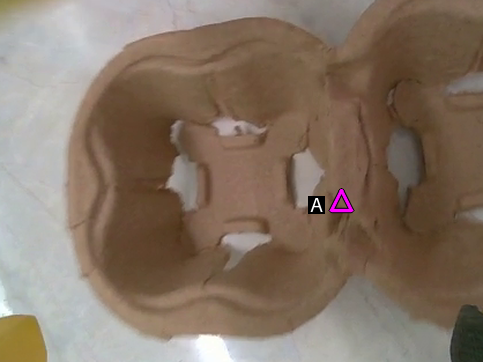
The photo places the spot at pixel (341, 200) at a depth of 13 centimeters.
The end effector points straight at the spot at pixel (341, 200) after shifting 3 centimeters to the right and 0 centimeters up.
